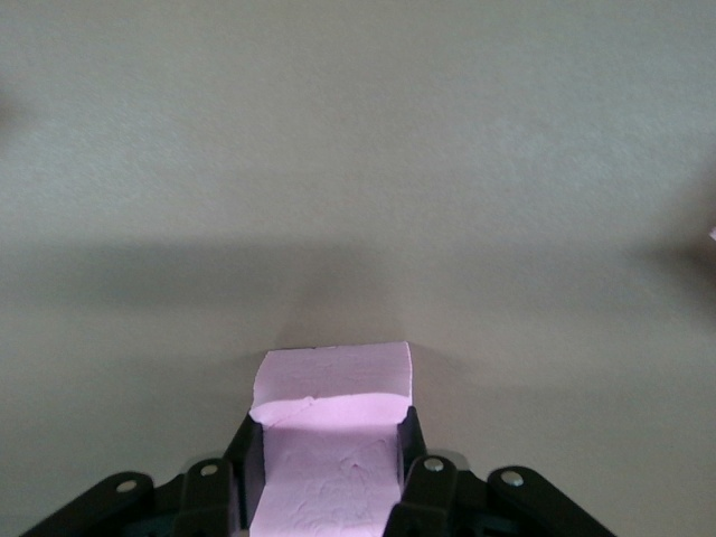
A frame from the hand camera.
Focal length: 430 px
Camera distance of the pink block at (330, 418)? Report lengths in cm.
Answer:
about 14.2 centimetres
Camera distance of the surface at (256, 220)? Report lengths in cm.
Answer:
about 19.0 centimetres
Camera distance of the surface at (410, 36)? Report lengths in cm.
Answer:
about 17.8 centimetres
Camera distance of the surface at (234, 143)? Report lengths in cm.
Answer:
about 18.7 centimetres
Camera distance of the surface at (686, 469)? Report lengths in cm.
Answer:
about 19.8 centimetres
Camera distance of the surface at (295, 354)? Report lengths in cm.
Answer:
about 18.6 centimetres
